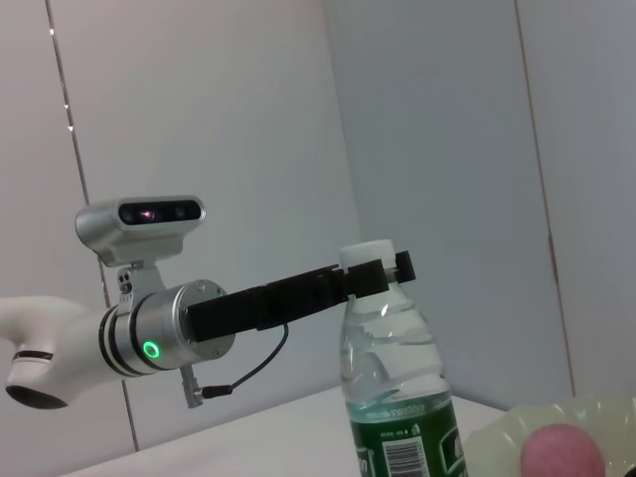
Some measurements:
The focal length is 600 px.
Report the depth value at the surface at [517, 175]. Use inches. 25 inches
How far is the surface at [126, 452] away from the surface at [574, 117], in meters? 0.66 meters
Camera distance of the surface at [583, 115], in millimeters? 551 millimeters
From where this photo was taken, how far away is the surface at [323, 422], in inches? 31 inches
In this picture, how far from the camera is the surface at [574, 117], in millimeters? 559 millimeters
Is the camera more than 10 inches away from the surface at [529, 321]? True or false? True
